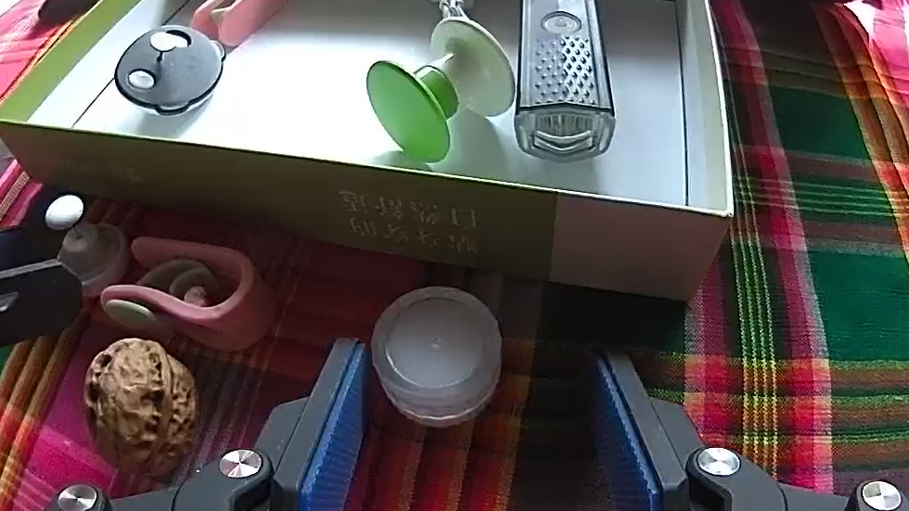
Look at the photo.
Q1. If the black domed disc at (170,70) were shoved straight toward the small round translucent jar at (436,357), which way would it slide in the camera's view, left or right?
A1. right

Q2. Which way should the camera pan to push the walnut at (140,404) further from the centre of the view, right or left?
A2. right

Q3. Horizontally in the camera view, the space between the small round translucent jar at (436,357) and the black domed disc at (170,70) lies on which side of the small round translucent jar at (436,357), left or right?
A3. left

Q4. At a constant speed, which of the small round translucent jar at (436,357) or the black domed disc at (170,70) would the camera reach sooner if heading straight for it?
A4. the small round translucent jar

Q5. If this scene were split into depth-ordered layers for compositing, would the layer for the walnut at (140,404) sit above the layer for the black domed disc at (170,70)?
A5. yes

